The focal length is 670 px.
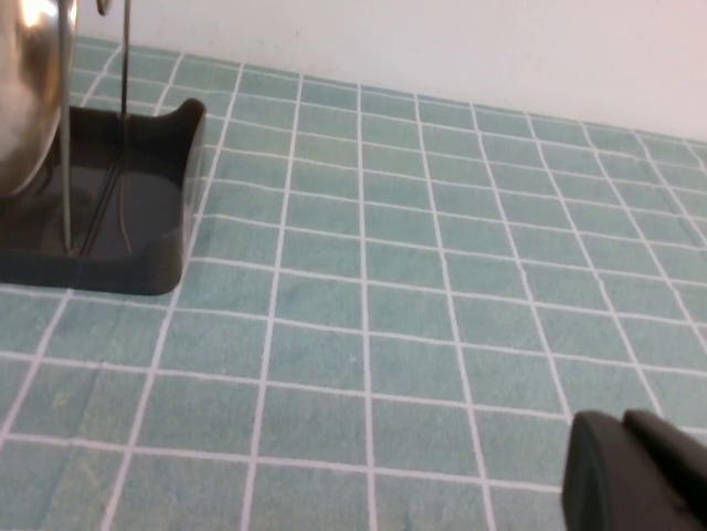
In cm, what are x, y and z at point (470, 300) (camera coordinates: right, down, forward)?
(6.3, 1.1, 35.5)

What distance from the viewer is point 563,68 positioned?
20.83 inches

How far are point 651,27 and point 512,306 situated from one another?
29.0cm

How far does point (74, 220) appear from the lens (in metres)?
0.345

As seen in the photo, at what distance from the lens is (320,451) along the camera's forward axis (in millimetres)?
267

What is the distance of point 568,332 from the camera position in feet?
1.148

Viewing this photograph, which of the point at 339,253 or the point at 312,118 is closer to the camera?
the point at 339,253

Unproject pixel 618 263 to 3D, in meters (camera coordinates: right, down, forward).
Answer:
(0.160, -0.010, 0.406)

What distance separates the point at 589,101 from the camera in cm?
54.7

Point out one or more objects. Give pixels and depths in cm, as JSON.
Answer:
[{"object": "lid", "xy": [28, 89], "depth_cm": 33.3}]

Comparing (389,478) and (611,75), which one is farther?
(611,75)

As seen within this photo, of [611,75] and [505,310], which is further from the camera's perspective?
[611,75]

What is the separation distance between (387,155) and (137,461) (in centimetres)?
27.5

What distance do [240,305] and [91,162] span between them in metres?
0.140

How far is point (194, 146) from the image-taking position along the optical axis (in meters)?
0.353

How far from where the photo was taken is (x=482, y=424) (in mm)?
293

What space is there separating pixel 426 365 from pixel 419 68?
299mm

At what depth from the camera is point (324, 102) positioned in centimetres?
49.5
